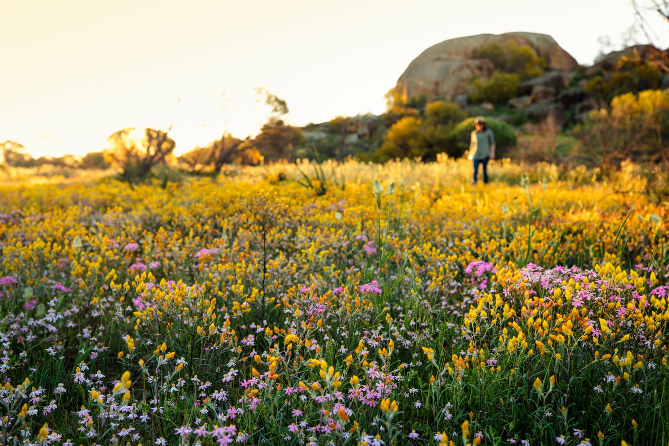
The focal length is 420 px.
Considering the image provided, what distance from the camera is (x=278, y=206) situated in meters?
3.13

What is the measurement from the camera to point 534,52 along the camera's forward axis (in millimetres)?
52312

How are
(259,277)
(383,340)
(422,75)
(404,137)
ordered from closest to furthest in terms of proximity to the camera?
(383,340), (259,277), (404,137), (422,75)

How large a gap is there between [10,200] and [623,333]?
920 centimetres

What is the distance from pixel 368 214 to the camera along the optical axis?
5.24m

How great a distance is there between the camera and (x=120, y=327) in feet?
8.74

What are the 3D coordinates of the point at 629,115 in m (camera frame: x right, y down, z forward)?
(13.93, -5.07, 19.61)

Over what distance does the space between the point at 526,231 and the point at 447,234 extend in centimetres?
86

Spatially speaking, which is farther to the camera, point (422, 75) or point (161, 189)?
point (422, 75)

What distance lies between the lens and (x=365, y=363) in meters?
1.80

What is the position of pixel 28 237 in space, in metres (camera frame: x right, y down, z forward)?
(-3.44, 0.17, 4.66)

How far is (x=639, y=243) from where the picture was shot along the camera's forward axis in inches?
167

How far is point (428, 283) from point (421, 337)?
63cm

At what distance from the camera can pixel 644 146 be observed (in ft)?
35.6

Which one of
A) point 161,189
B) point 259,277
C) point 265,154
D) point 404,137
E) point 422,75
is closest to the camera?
point 259,277

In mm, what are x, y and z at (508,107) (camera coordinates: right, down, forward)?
(16193, -10698, 38531)

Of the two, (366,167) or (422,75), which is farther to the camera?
(422,75)

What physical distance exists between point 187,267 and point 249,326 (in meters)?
1.37

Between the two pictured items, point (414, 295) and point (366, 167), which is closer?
point (414, 295)

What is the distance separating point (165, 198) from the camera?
22.9 feet

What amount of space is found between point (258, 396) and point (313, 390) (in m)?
0.34

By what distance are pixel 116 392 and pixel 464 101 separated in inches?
1765

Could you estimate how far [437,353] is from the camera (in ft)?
7.72
